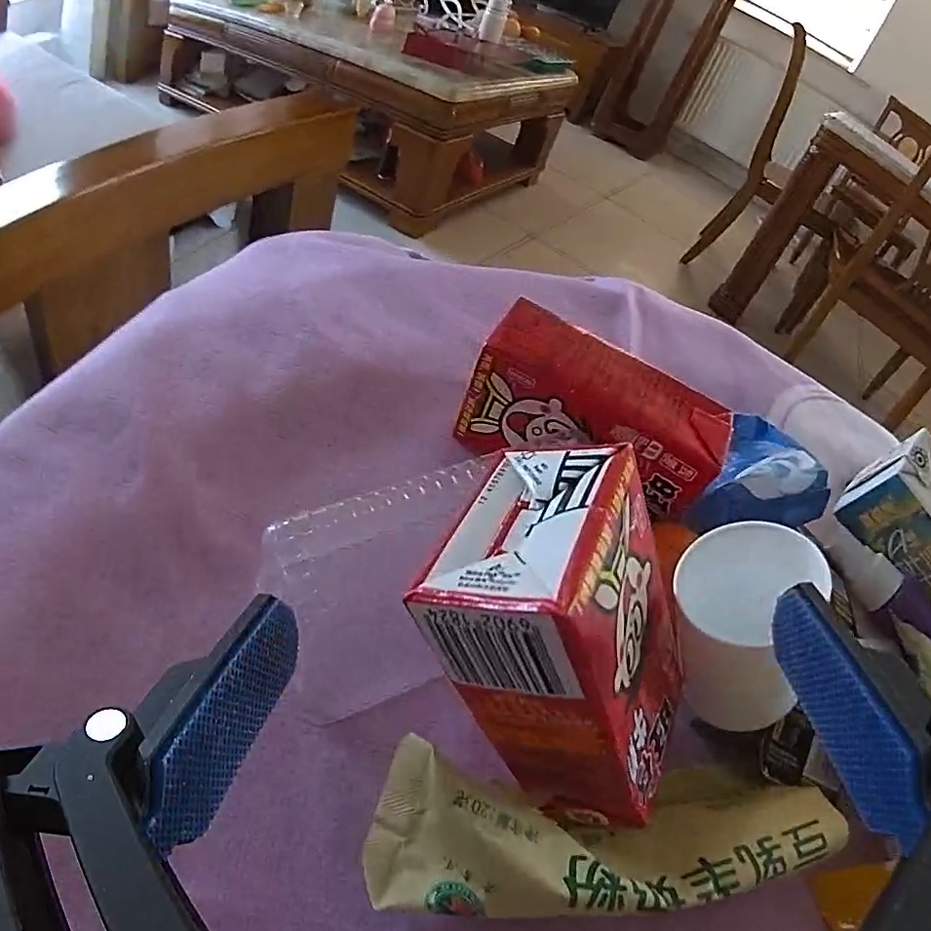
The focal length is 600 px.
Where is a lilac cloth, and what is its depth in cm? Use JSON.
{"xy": [87, 551], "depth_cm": 12.9}
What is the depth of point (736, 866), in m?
0.115
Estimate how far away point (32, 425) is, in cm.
14.0
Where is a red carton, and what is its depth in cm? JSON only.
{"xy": [547, 383], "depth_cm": 18.1}
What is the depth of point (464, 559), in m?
0.101
